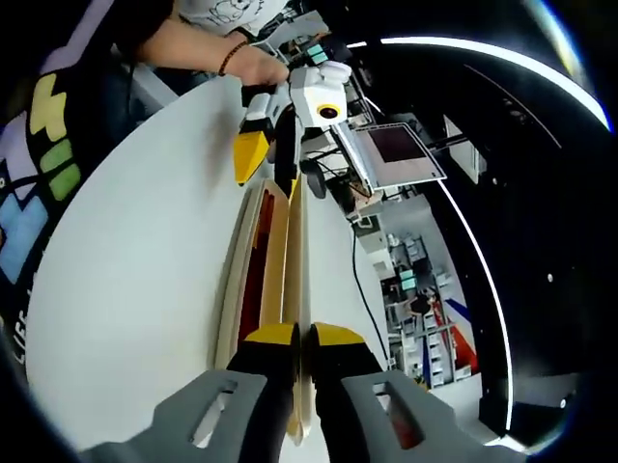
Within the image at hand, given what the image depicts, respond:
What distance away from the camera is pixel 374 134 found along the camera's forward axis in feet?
2.245

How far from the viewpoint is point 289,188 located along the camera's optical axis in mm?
263

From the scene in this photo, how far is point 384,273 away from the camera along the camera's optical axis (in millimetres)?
3683

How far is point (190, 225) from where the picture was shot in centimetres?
14.4

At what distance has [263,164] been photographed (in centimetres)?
28.3

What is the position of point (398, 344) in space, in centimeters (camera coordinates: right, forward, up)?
(158.1, 287.1, -197.5)

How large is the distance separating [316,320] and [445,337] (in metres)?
4.903

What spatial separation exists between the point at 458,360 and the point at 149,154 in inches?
208.74

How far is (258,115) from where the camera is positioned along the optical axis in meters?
0.166

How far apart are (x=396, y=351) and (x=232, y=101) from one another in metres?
3.800

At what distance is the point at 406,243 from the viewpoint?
4.729 metres

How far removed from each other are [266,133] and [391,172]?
19.58 inches

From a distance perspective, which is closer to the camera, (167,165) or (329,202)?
(167,165)

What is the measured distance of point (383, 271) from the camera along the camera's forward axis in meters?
3.648

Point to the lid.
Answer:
(294, 289)

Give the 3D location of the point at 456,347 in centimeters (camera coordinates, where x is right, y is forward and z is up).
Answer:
(333.7, 306.7, -261.7)
